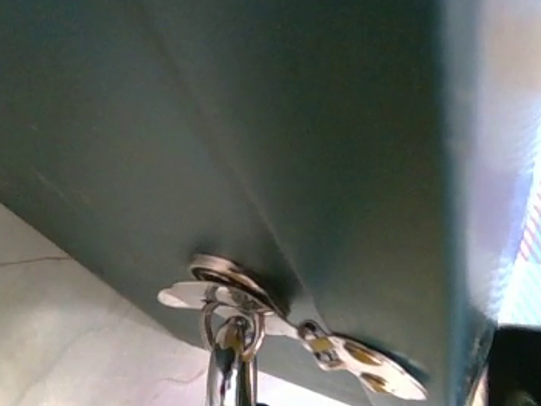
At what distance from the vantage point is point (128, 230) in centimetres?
8.5

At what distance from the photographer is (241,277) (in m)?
0.083

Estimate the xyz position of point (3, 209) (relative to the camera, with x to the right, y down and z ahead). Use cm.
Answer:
(-4.5, 0.1, 9.8)

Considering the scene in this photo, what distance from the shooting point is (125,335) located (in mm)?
139

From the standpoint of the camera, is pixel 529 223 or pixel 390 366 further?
pixel 529 223

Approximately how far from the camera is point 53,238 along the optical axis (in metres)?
0.107

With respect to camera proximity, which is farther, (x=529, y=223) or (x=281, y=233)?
(x=529, y=223)

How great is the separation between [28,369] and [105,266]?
1.00 inches

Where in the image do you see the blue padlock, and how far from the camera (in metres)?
(228,380), 0.083 metres

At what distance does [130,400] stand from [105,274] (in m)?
0.047

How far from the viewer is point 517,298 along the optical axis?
2.061 ft

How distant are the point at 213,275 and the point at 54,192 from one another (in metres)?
0.025

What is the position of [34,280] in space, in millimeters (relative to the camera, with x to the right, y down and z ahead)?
(-44, 14, 108)

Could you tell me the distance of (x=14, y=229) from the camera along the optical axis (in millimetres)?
101

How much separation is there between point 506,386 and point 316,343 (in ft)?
0.294

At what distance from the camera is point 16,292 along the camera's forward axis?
105mm

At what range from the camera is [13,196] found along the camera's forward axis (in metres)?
0.091
